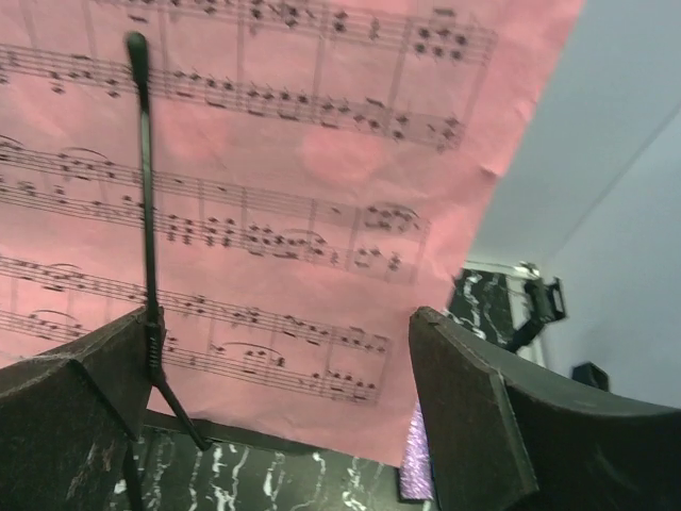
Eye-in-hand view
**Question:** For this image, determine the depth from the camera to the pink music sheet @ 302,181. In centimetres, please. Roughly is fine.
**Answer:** 14 cm

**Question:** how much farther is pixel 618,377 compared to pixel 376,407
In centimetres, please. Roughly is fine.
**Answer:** 41 cm

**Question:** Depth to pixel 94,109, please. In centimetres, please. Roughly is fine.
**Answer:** 13 cm

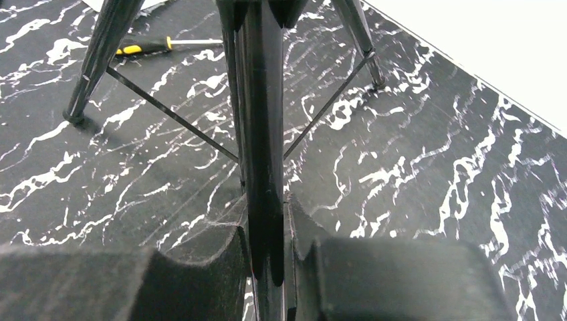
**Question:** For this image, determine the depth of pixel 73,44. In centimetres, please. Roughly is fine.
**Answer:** 35 cm

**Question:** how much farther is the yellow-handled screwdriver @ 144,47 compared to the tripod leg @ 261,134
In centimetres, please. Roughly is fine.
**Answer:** 26 cm

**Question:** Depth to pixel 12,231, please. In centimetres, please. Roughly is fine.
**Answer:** 27 cm

